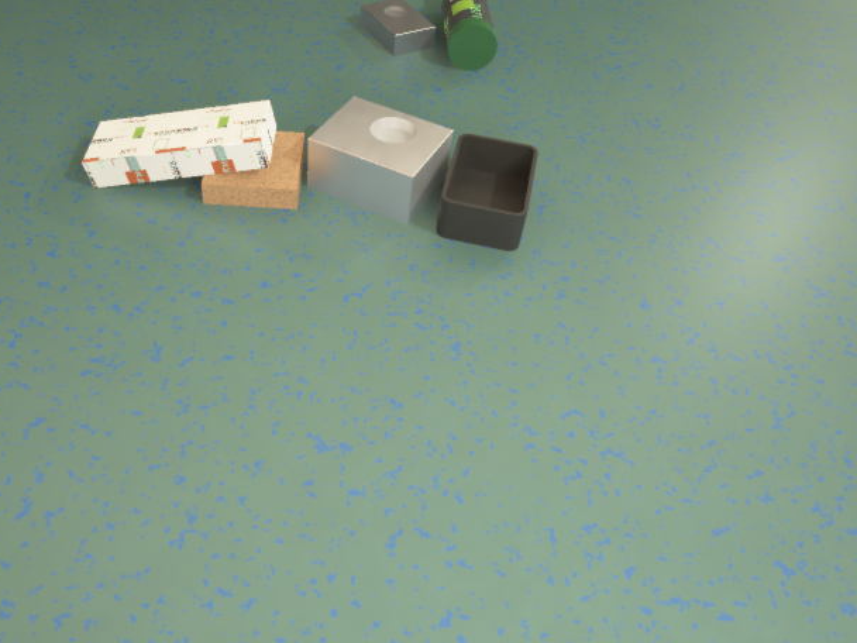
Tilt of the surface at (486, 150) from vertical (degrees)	0 degrees
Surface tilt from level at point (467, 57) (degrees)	90 degrees
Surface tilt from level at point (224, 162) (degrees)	90 degrees
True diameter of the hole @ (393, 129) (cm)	3.5 cm
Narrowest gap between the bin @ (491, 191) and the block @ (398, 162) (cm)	0.4 cm
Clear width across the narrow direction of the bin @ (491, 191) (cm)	5.6 cm
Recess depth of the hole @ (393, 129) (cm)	1.0 cm
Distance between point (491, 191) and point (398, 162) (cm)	9.1 cm
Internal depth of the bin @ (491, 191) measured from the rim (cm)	3.0 cm
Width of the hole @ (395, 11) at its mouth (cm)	2.3 cm
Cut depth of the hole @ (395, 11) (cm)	0.4 cm
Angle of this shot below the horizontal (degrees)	46 degrees
